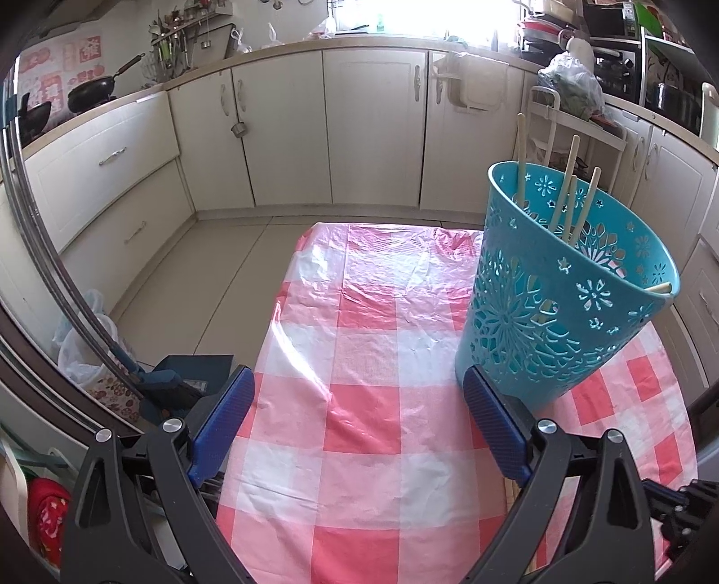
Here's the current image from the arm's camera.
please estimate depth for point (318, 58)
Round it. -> Depth: 71 centimeters.
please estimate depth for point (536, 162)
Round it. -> Depth: 73 centimeters.
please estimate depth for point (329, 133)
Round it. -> Depth: 93 centimeters.
